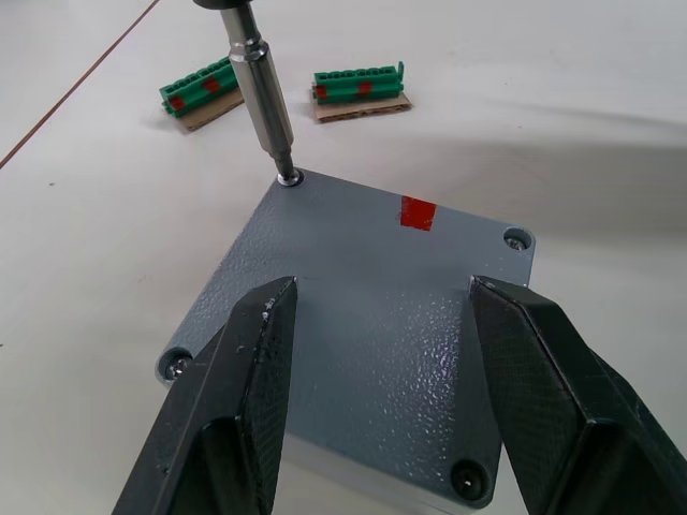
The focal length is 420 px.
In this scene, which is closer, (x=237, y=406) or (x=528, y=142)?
(x=237, y=406)

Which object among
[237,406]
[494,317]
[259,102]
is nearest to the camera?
[237,406]

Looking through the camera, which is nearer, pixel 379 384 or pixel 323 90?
pixel 379 384

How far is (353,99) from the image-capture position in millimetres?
223

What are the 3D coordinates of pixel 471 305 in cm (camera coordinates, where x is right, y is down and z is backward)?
(3.1, 1.1, -10.2)

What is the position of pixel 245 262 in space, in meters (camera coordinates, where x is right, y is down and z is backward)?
(-0.026, 0.001, -0.112)

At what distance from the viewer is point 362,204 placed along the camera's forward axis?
12.0 cm

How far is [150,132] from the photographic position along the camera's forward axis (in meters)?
0.222

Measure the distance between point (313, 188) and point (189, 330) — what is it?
53 mm

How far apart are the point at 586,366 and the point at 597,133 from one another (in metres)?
0.195

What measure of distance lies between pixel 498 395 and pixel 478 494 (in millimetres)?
19

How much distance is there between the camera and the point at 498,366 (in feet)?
0.275

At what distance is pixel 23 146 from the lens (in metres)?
0.219

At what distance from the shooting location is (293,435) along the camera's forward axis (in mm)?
88

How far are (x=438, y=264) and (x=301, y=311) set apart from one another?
37 millimetres

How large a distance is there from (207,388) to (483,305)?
0.198ft

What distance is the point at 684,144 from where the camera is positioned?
0.209 meters

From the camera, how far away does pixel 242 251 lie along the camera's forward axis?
4.49 inches

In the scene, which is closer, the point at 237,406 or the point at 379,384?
the point at 237,406

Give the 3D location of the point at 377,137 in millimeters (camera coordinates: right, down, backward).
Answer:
(17, -61, -215)

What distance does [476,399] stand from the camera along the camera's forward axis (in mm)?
88

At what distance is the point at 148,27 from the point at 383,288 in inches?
10.92

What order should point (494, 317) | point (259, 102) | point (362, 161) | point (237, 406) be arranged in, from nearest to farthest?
point (237, 406) < point (494, 317) < point (259, 102) < point (362, 161)
